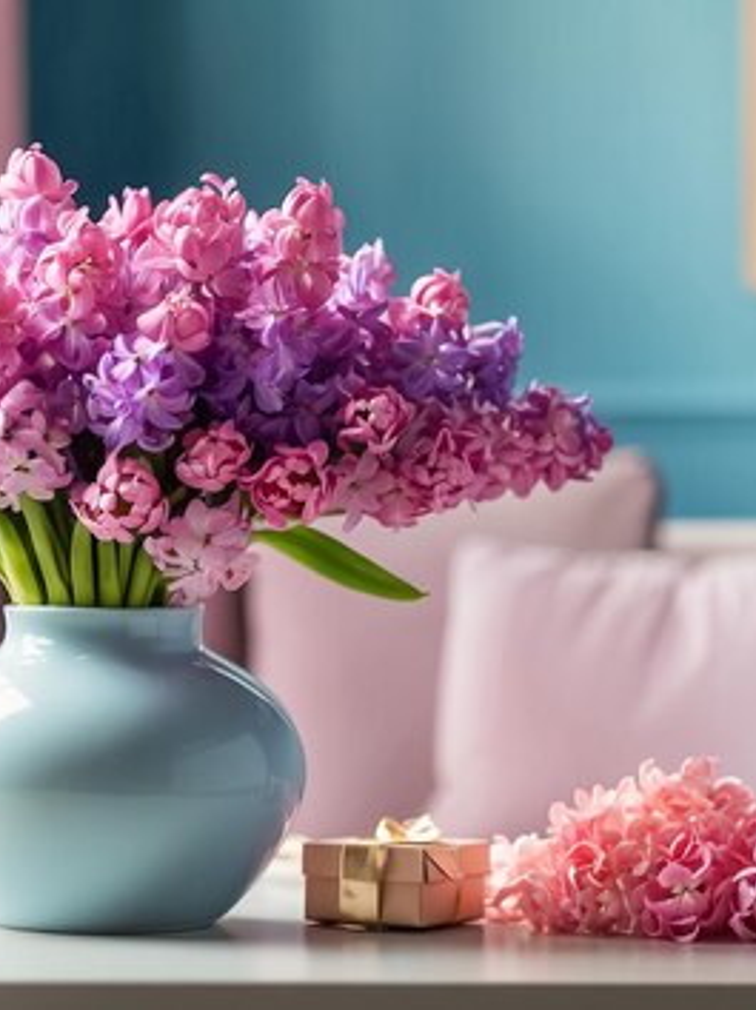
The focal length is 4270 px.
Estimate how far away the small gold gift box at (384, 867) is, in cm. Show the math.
Edge pixels: (301, 873), (490, 873)
Physical size ≈ 9.7 cm
Apparent size = 490 − 301 = 189 px
Distance = focal length × physical size ÷ apparent size = 4270 × 9.7 ÷ 189 = 219.1 cm
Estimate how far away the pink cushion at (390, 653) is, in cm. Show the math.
Edge pixels: (247, 656), (655, 534)
Physical size ≈ 33.1 cm
Apparent size = √((655 − 247)² + (656 − 534)²) = 426 px
Distance = focal length × physical size ÷ apparent size = 4270 × 33.1 ÷ 426 = 331.8 cm
